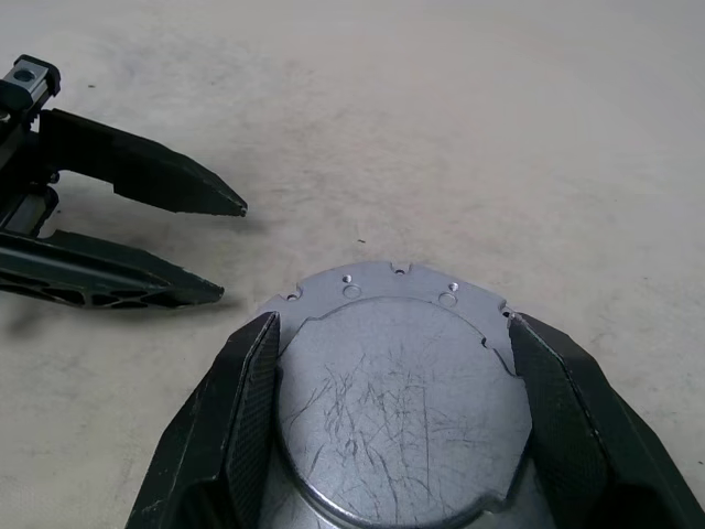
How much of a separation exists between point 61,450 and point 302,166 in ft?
0.455

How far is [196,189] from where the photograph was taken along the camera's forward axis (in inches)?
6.10

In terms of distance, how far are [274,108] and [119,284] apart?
0.148 m

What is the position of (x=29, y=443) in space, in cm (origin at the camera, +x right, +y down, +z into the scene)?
(-8.4, 4.8, 11.2)

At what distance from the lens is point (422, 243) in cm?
16.9

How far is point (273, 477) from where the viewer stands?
8.6 centimetres

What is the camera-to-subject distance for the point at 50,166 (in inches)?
5.97

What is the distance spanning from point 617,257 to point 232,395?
0.510 feet

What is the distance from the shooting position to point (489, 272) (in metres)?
0.160

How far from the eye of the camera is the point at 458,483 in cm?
8.0

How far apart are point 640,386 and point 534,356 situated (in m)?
0.063

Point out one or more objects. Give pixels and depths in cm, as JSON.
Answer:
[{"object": "scratched silver lid", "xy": [397, 408], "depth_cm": 9.2}]

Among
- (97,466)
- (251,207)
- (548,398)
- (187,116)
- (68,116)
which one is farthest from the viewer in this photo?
(187,116)

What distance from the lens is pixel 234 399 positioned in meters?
0.074

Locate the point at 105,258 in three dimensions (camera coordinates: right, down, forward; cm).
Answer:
(-6.8, -0.1, 12.2)

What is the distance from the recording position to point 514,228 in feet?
0.577

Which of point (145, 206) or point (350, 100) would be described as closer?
point (145, 206)

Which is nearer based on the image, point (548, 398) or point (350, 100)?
point (548, 398)
